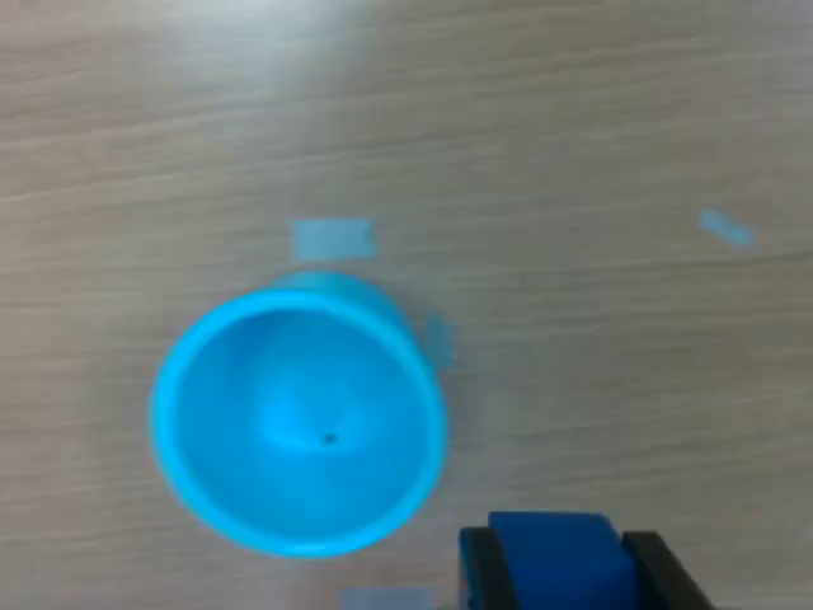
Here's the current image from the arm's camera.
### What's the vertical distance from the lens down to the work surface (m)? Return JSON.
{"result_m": 0.32}

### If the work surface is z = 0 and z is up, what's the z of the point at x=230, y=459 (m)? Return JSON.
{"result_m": 0.05}

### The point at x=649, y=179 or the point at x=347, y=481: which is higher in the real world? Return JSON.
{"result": "point at x=347, y=481"}

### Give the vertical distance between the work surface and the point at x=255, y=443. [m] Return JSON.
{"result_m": 0.02}

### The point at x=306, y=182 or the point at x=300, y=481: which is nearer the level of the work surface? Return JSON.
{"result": "point at x=306, y=182"}

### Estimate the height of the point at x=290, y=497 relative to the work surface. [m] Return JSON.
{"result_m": 0.05}

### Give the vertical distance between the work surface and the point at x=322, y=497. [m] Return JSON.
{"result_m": 0.04}

